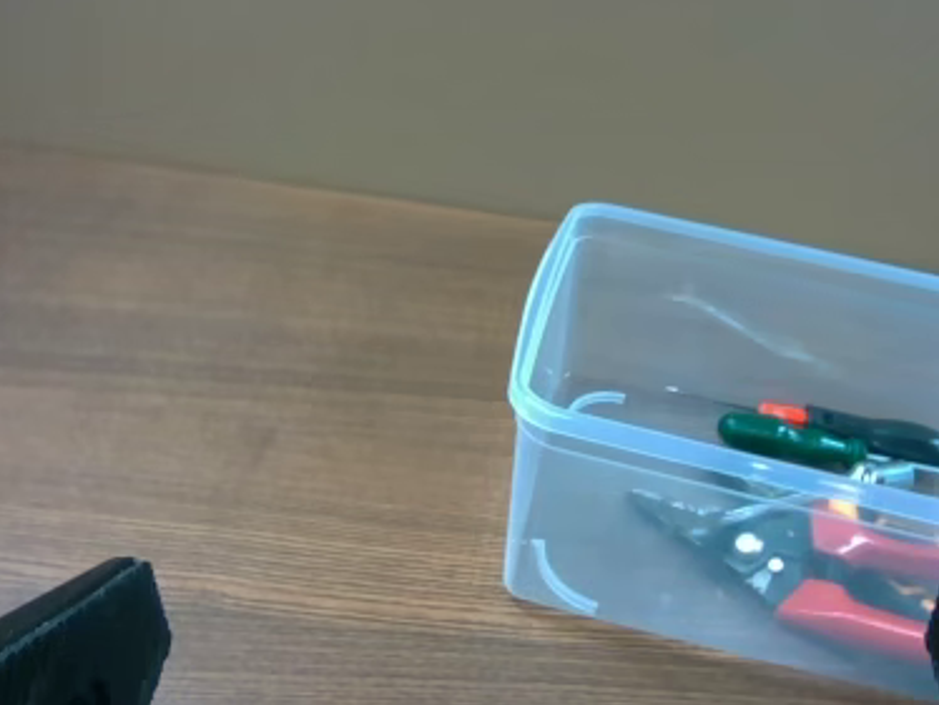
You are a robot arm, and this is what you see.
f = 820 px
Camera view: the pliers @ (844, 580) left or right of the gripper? right
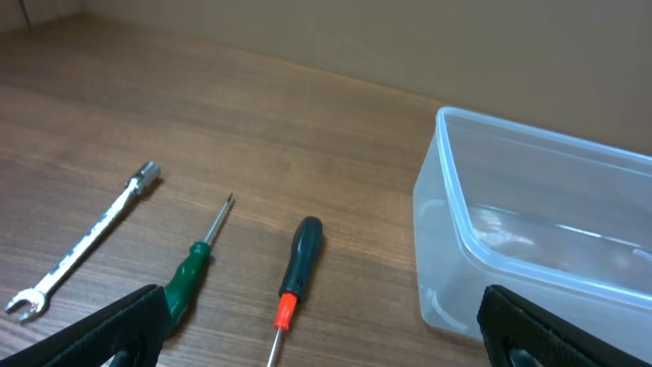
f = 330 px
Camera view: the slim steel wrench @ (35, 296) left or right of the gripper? left
